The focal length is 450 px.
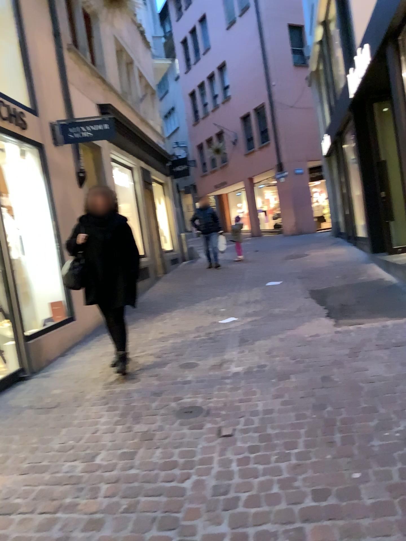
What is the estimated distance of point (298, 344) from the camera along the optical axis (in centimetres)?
403

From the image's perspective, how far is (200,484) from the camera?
86.6 inches

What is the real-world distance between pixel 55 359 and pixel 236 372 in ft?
7.08

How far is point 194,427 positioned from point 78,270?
1.95 m

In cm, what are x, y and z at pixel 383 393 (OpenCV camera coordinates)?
(112, 80, 278)

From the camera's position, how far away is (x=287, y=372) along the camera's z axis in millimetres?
3445

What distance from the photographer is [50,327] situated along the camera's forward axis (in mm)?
4848

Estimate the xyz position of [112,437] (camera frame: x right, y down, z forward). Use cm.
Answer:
(-56, 108, 278)

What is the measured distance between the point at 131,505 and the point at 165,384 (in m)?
1.47

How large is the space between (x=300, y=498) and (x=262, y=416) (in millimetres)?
839

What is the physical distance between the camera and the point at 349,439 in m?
2.34

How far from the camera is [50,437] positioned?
2875 mm

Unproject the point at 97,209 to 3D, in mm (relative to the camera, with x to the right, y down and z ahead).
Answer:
(-959, -507, 4090)

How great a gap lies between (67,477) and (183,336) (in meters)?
2.61

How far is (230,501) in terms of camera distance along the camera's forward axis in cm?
204

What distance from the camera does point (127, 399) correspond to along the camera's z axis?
11.0ft

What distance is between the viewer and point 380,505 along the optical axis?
6.03ft
